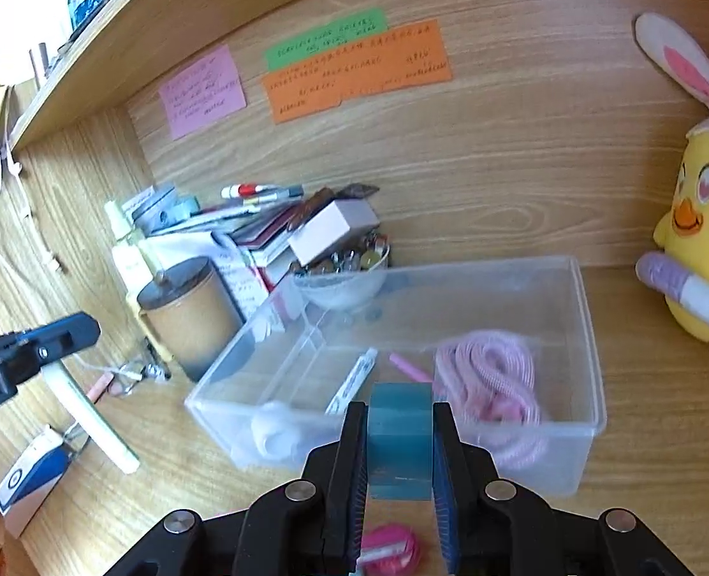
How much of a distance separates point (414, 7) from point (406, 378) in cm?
34.3

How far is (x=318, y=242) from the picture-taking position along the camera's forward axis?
15.91 inches

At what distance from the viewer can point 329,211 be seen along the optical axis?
38.8 centimetres

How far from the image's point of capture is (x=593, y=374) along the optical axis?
0.168 metres

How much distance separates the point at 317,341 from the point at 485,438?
242mm

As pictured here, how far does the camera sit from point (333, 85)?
38.1 centimetres

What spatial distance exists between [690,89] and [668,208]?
0.425 ft

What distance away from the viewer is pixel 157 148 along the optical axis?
1.726ft

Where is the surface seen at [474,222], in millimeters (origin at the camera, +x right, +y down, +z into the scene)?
(126, -71, 401)

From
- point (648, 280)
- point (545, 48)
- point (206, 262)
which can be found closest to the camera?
point (648, 280)

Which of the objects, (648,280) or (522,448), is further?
(648,280)

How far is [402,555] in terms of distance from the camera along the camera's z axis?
174 millimetres

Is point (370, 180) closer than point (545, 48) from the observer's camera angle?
No

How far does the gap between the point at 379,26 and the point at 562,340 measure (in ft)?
1.112

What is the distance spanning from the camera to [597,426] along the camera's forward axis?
14.2 cm

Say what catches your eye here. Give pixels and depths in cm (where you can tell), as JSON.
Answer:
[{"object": "pink cord", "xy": [488, 381]}, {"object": "teal tape roll", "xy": [400, 445], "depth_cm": 10.0}, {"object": "bin", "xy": [583, 343], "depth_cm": 19.4}]

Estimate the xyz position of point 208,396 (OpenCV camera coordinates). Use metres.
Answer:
(-0.108, 0.077, 0.267)

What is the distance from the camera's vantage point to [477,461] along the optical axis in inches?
3.30
